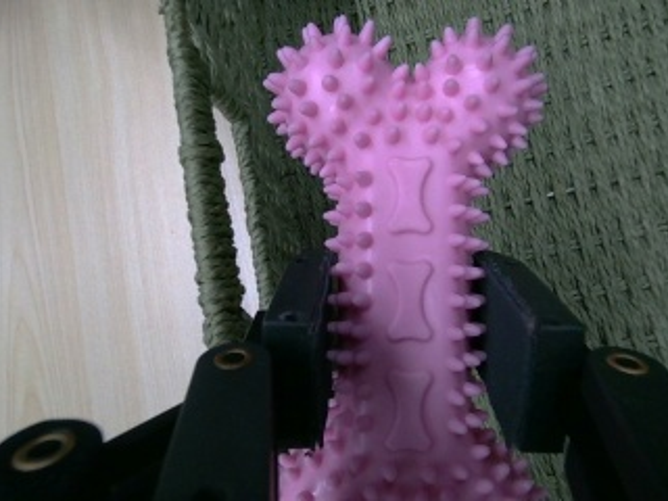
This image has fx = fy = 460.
Give me the range from the camera to the surface at 347,412.
A: 7.5 cm B: 11.9 cm
A
What is the direct line distance between the surface at 168,389 and the surface at 332,460?
A: 32.3 cm B: 20.0 cm
B
Which is closer to where the photo was taken from, the surface at 332,460 or the surface at 17,303?
A: the surface at 332,460 B: the surface at 17,303
A
What is the depth value of the surface at 136,53?
A: 28.6 cm B: 16.7 cm
A
Who is nearer to the camera, the surface at 479,97 or the surface at 168,389?
A: the surface at 479,97 B: the surface at 168,389
A
What's the range from the camera to the surface at 376,264?
A: 3.5 cm B: 7.6 cm
B
How far is it from the surface at 136,53 over to the surface at 479,97?
A: 59.4 cm B: 128.4 cm C: 27.5 cm
C
